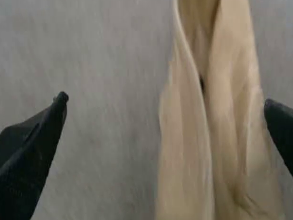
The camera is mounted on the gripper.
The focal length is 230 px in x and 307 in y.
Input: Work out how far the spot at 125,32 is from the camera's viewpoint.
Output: 0.204 m.
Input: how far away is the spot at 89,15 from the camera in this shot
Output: 0.198 m.
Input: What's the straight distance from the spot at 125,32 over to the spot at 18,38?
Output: 0.085 m.
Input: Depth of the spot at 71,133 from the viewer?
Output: 0.180 m.
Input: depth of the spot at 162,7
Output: 0.205 m.
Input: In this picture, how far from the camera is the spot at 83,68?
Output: 0.189 m.
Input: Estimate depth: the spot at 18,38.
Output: 0.182 m.
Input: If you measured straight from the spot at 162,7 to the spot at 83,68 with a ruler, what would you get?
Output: 0.079 m.
